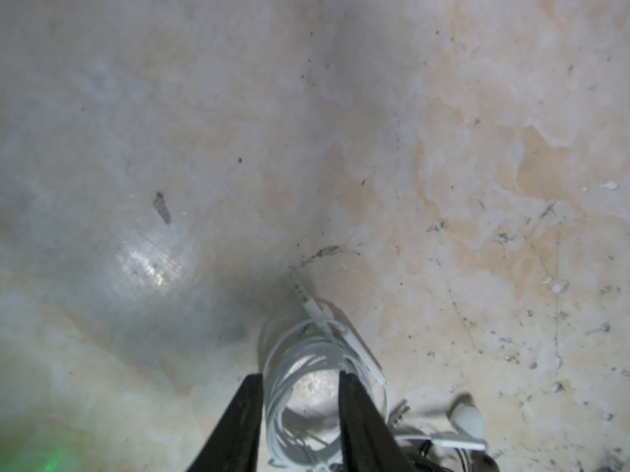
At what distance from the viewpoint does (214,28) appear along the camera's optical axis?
0.093m

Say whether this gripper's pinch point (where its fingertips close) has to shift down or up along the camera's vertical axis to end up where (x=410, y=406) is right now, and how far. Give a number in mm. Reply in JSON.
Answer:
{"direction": "down", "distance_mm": 29}

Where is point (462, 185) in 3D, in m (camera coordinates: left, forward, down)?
(-0.067, 0.125, -0.022)

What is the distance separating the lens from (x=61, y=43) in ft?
0.272

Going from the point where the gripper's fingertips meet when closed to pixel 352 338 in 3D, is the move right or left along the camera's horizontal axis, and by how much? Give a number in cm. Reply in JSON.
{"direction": "right", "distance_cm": 1.9}

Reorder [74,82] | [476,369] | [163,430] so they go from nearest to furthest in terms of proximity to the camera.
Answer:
[74,82] → [163,430] → [476,369]

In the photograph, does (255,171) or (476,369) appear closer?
(255,171)

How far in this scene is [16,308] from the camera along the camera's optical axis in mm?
87

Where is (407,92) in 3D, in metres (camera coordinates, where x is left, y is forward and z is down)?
(-0.038, 0.112, -0.056)

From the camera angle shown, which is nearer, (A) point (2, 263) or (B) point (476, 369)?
(A) point (2, 263)

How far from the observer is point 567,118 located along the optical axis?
134mm

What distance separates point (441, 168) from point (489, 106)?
0.034 metres

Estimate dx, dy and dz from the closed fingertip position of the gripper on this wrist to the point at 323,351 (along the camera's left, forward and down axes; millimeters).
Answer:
(-7, 16, -6)

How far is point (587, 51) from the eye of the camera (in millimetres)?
131

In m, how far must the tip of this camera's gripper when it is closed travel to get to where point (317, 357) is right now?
0.017

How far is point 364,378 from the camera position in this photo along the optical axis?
12.1 centimetres

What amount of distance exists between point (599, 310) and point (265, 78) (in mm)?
214

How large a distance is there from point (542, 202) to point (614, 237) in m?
0.055

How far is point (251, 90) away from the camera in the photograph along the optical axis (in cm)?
9.8

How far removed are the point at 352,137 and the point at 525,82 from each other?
8.7cm

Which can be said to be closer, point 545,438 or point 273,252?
point 273,252

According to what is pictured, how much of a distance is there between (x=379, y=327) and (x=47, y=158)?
0.141m

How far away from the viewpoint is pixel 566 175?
13.8 centimetres

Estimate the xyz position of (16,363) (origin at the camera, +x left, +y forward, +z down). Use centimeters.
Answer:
(10.7, 8.9, 4.3)

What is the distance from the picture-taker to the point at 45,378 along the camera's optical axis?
92mm

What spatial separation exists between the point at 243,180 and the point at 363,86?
0.196 ft

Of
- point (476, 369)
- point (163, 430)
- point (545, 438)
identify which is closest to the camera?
point (163, 430)
